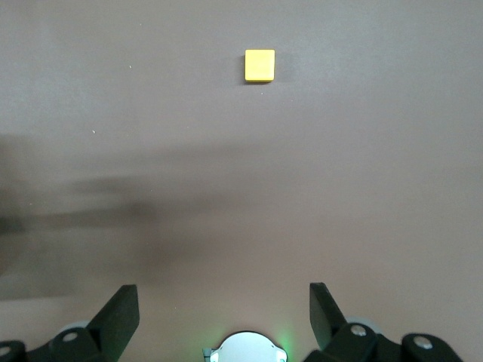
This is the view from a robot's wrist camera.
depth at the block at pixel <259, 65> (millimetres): 506
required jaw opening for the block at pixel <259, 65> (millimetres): 54
